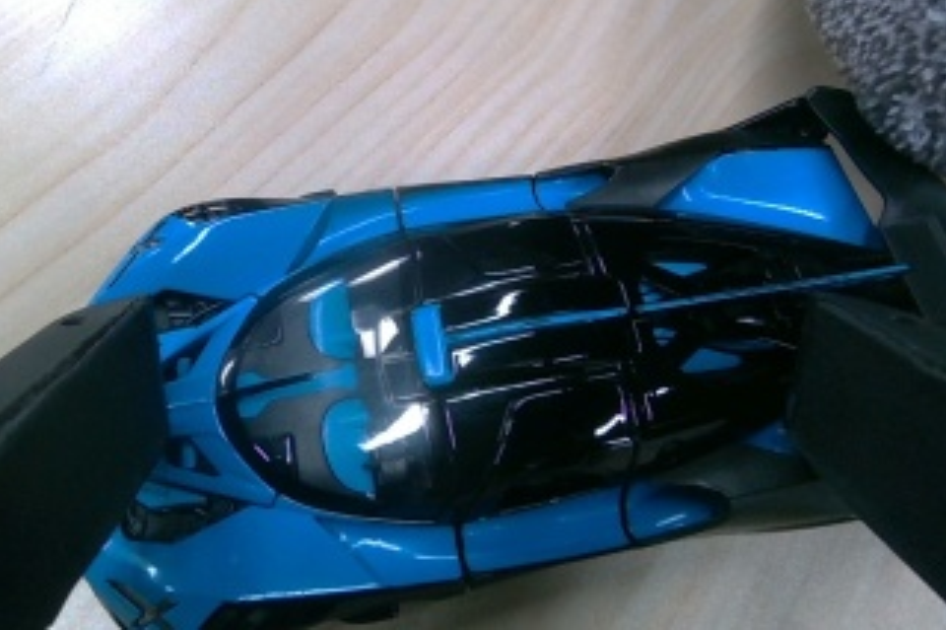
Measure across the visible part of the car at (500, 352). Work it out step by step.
Physical span: about 6.1 cm
Endpoints: (470, 180), (537, 565)
Apparent span = sqrt((537 - 470)^2 + (565 - 180)^2) = 391 px
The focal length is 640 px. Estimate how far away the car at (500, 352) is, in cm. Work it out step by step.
Distance = focal length * physical span / apparent span = 640 * 6.1 / 391 = 10.0 cm
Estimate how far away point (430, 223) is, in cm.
10.5
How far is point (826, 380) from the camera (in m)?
0.076
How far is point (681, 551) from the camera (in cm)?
11.0
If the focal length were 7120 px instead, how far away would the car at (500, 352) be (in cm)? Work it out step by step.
Distance = focal length * physical span / apparent span = 7120 * 6.1 / 391 = 111.1 cm
